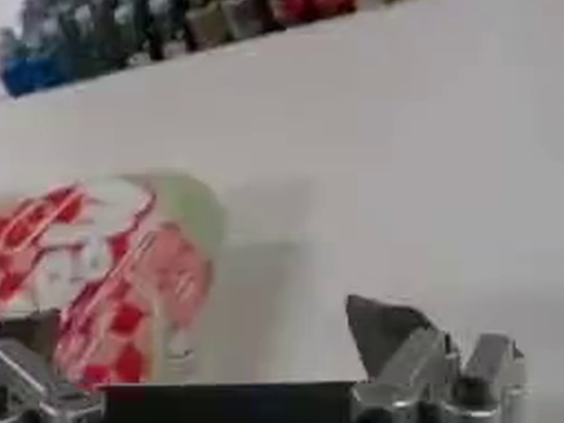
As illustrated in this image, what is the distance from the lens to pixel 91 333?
10.21 inches

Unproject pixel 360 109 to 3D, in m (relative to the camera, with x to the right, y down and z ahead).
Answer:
(0.041, -0.055, 0.399)

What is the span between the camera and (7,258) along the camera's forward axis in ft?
1.012

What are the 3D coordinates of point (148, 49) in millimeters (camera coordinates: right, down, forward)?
(-251, -302, 1333)

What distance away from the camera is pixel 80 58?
1.354 m

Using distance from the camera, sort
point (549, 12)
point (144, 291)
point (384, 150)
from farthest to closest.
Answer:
point (549, 12), point (384, 150), point (144, 291)

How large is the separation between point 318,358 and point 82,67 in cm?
120.0

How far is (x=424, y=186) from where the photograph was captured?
1.102ft

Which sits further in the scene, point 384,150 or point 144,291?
point 384,150

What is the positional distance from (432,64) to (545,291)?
174 mm

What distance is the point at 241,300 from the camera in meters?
0.316

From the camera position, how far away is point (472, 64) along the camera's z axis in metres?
0.396

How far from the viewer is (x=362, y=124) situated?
387mm

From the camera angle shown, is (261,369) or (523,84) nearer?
(261,369)

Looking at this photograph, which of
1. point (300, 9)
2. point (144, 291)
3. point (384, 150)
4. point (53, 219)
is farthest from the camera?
point (300, 9)

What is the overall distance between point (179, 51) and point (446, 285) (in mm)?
1102

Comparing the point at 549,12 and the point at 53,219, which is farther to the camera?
the point at 549,12

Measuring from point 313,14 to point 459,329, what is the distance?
3.435 feet

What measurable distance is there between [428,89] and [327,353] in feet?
0.560

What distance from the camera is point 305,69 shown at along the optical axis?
1.477ft

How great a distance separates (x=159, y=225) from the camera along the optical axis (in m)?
0.295

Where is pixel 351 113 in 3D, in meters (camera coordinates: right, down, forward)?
(0.036, -0.053, 0.399)

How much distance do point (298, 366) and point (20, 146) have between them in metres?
0.313
